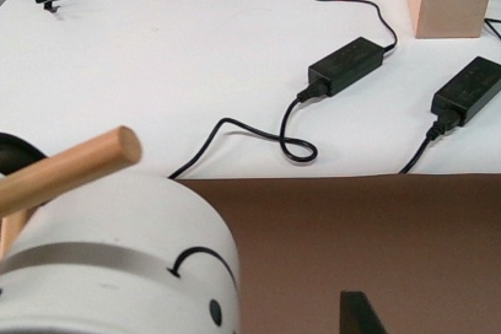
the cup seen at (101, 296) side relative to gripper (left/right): Left.
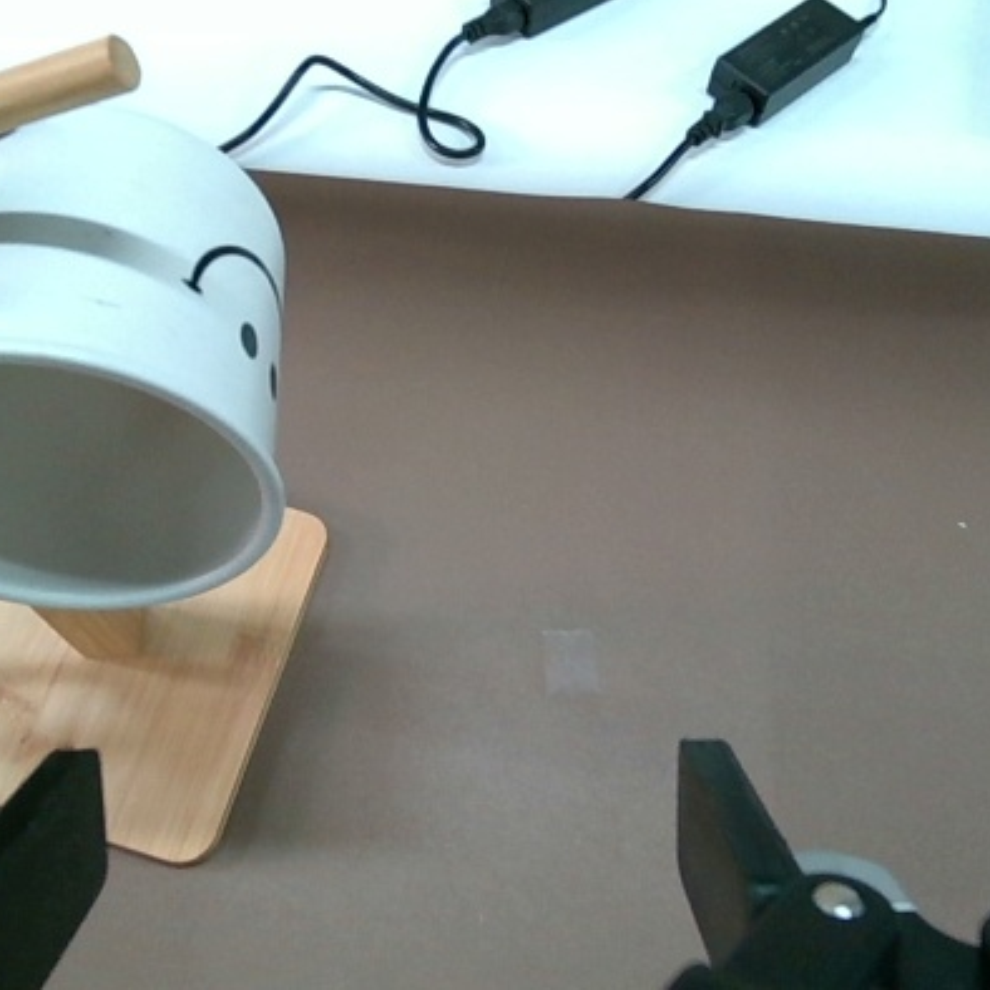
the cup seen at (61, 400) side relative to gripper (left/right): Left.
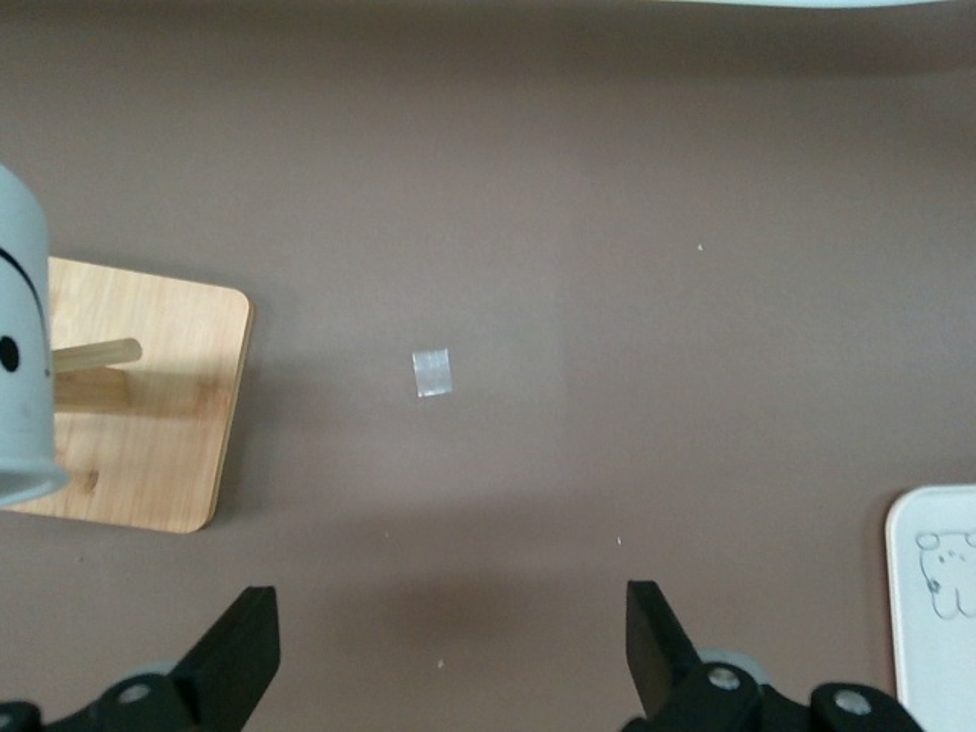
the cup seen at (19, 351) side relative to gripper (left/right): Left.
